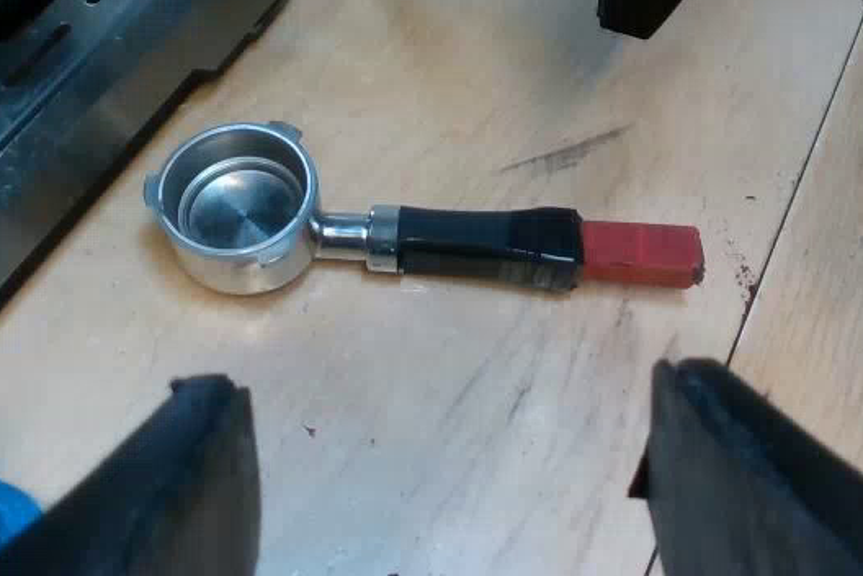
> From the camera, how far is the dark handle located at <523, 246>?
0.373 m or so.
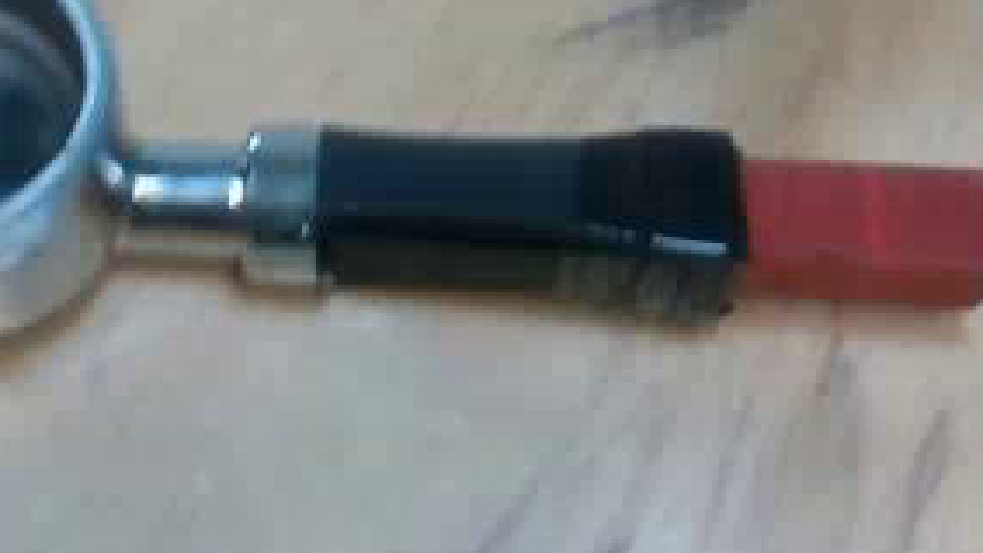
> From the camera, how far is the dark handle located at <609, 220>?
0.344 m or so.
